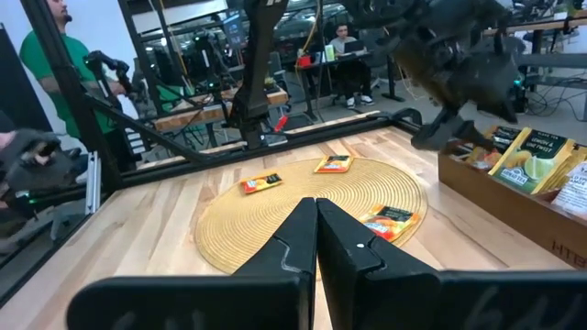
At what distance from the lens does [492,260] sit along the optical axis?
30.6 cm

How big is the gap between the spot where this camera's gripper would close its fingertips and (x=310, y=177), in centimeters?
47.8

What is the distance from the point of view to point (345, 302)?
70 mm

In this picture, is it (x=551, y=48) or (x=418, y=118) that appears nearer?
(x=418, y=118)

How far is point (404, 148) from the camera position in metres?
0.629

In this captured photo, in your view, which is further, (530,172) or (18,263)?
(18,263)

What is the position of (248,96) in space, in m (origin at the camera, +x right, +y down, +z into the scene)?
(-0.100, -0.157, 0.686)

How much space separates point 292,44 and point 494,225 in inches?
170.22

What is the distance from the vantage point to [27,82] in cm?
295.1

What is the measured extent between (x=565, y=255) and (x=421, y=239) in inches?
5.08

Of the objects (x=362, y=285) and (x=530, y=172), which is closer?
(x=362, y=285)

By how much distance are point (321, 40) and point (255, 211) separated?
3.384m

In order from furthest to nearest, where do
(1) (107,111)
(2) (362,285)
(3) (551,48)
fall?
(3) (551,48), (1) (107,111), (2) (362,285)

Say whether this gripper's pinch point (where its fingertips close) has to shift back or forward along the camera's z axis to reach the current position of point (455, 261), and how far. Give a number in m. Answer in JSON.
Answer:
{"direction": "forward", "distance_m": 0.205}

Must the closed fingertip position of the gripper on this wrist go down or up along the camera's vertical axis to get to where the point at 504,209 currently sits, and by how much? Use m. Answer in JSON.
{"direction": "down", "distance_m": 0.033}

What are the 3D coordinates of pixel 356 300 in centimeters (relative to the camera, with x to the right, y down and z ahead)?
(1.3, 2.8, 6.1)

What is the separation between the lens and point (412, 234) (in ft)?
1.212

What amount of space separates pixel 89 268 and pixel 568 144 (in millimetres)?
645

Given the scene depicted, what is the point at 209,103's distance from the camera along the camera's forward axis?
5.752 ft

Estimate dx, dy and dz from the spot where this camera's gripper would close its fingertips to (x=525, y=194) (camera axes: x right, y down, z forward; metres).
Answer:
(0.240, 0.014, 0.206)

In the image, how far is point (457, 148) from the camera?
0.448 meters

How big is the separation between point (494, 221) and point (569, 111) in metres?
3.293

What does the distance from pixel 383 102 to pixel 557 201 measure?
3899 mm

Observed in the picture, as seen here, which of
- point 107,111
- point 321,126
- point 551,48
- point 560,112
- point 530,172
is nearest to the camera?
point 530,172

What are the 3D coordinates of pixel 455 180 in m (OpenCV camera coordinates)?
(0.239, 0.022, 0.432)

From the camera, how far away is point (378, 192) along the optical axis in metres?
0.477

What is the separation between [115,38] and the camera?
3331 millimetres
